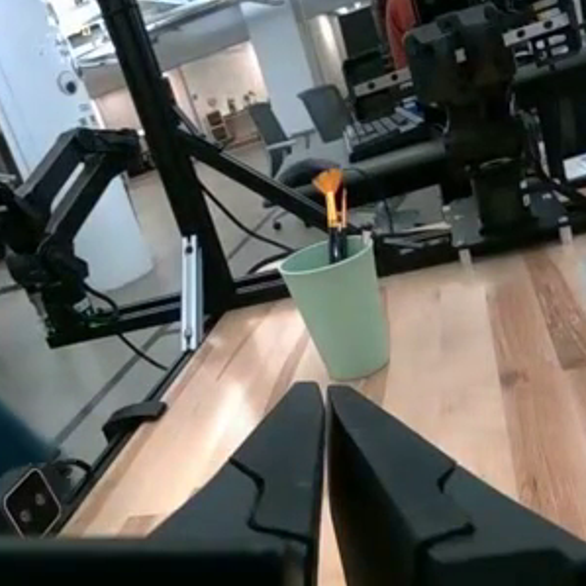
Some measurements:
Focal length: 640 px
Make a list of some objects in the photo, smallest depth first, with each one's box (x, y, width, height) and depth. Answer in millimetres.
light green cup: [278, 237, 112, 143]; 516 mm
orange paintbrush: [314, 169, 33, 96]; 546 mm

